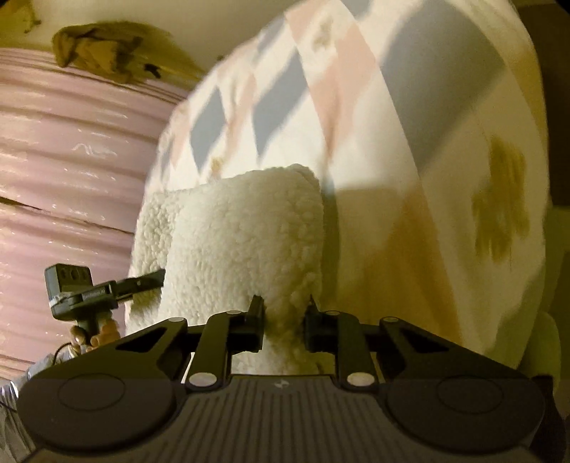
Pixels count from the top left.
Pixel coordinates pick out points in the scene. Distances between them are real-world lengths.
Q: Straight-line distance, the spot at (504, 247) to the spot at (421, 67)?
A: Roughly 17 cm.
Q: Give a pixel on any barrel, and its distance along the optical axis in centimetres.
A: I don't see any barrel in this image.
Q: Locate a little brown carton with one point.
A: I can't answer that: there isn't a little brown carton in the photo.
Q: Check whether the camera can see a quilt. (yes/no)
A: yes
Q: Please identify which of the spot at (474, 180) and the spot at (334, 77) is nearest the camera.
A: The spot at (474, 180) is in front.
